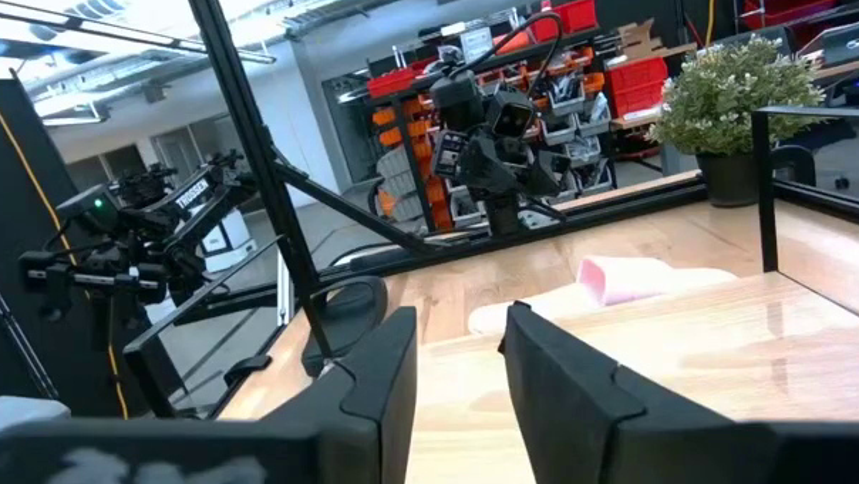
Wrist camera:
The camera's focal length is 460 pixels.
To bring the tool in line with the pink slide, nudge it right.
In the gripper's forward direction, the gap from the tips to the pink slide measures 0.29 metres.
